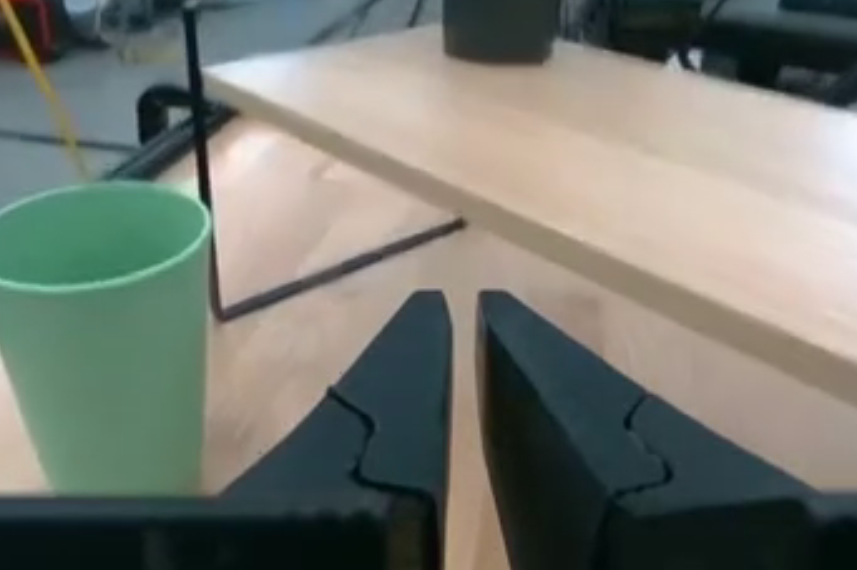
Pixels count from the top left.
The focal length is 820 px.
Splitting the photo into two halves along a vertical line through the gripper, is the green cup found in the right or left part?
Left.
To bring the green cup within the gripper's grasp, should the gripper travel toward the camera image's right side?
No.
